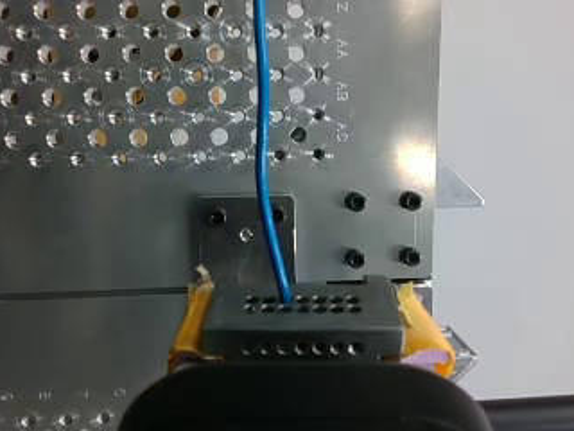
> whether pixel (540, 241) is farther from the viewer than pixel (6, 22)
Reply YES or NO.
YES
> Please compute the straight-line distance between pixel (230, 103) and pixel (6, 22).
approx 4.4 in
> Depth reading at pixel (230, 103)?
10.7 in or so.
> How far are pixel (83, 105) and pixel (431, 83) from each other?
approx 6.8 in
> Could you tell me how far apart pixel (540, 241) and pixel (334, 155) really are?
About 5.6 in.
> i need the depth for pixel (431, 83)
The depth is 10.8 in.
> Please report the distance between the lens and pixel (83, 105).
The camera is 10.6 in from pixel (83, 105).
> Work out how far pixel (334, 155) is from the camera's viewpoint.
Around 11.0 in.
